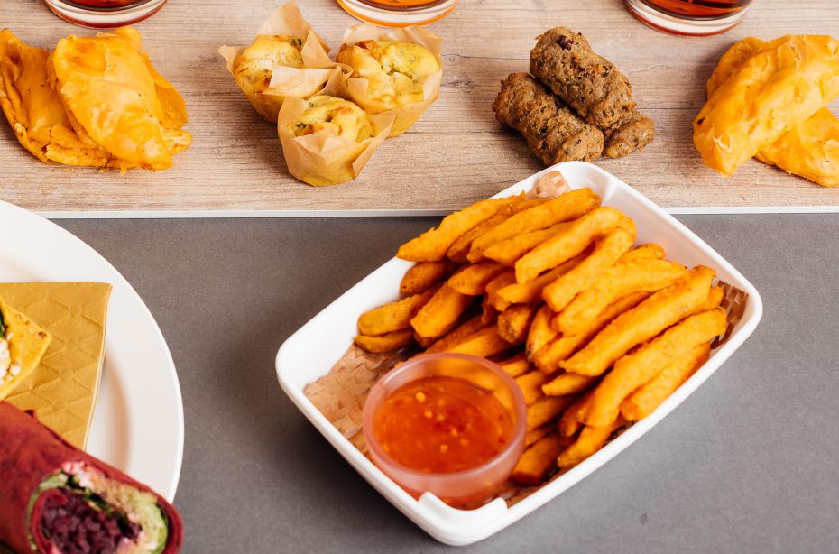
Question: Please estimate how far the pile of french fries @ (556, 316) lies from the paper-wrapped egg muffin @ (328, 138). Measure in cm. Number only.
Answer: 16.7

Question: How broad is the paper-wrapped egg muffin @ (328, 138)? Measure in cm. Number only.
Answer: 5.3

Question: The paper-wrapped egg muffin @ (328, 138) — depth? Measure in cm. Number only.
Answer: 65.9

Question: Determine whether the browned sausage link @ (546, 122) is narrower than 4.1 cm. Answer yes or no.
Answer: yes

